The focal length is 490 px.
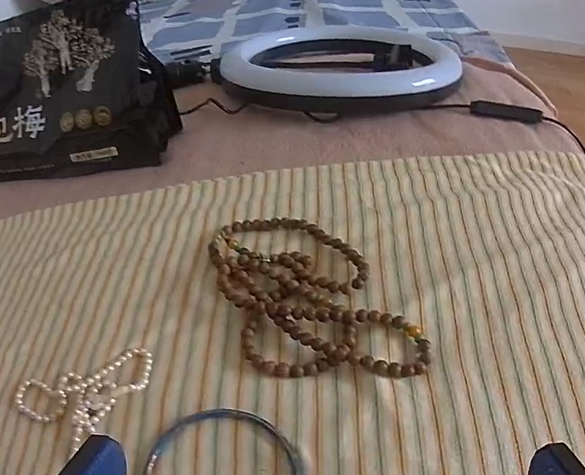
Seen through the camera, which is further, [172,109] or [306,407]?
[172,109]

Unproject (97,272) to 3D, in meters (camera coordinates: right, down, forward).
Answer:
(-0.125, 0.020, 0.294)

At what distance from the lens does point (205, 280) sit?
27.8 centimetres

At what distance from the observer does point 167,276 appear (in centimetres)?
28.4

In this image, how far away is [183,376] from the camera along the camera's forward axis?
230 millimetres

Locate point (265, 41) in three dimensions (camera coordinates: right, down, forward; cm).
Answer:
(-3.4, -23.4, 54.6)

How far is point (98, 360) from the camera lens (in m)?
0.241

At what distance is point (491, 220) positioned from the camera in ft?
0.970

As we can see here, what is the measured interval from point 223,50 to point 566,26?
141.3 centimetres

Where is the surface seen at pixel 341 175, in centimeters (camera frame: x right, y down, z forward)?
(3.5, -4.5, 34.7)

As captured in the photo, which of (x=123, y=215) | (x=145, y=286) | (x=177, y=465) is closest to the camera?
(x=177, y=465)

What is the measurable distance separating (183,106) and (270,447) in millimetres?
376

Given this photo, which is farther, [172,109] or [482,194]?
[172,109]

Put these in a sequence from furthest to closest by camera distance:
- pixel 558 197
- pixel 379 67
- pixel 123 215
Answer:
1. pixel 379 67
2. pixel 123 215
3. pixel 558 197

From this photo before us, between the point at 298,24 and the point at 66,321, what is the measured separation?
625 millimetres

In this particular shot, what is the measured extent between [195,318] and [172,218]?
9.4cm

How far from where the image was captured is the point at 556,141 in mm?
386

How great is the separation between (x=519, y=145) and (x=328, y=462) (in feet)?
1.013

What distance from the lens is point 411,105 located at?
0.416m

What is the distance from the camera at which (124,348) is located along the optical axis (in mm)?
246

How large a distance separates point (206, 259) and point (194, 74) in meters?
0.302

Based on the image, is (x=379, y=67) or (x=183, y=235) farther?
(x=379, y=67)

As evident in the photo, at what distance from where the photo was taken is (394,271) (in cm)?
27.0
